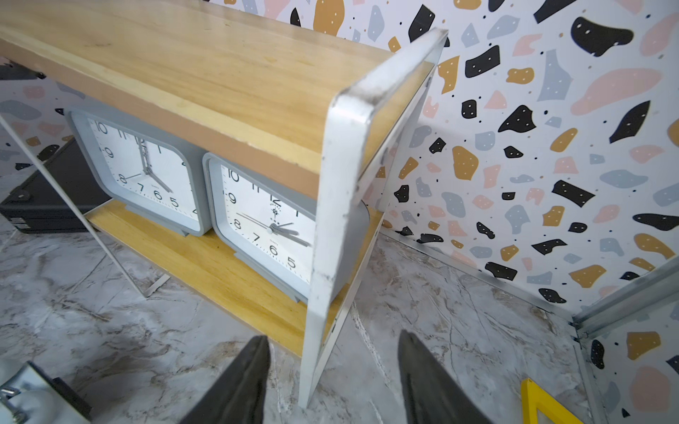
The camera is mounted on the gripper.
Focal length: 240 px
the grey clock at (x=147, y=165) lateral displacement from the fingertips (cm)	19.0 left
Tool tip up/down in camera frame to the grey clock at (x=147, y=165)	up
remaining stroke from the fingertips to the grey clock at (x=147, y=165) (cm)	16.7
